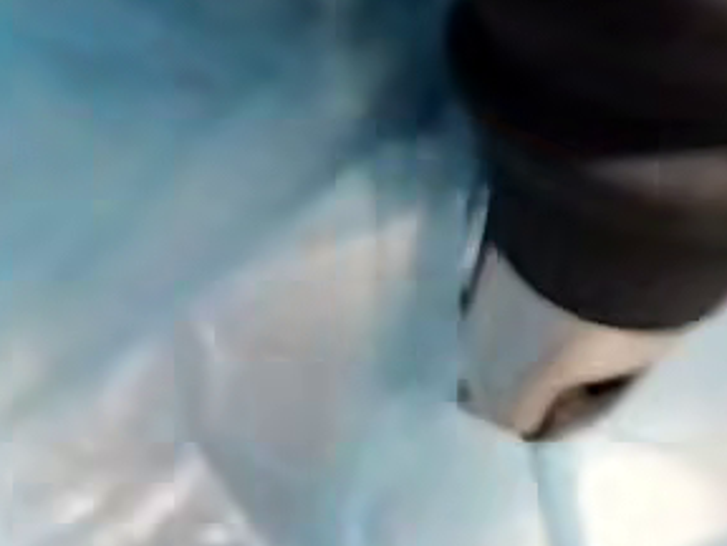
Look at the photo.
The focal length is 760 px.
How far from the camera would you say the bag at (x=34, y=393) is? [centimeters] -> Estimated at 14.7 centimeters.
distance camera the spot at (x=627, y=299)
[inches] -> The spot at (x=627, y=299) sits about 2.4 inches away.
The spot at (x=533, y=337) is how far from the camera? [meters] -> I'd say 0.070 meters.
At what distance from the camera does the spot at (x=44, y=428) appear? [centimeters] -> Depth: 14.6 centimeters.
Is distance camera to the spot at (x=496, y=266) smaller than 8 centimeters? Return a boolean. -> True
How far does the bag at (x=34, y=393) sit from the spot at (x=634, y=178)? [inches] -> Straight line: 5.1 inches.
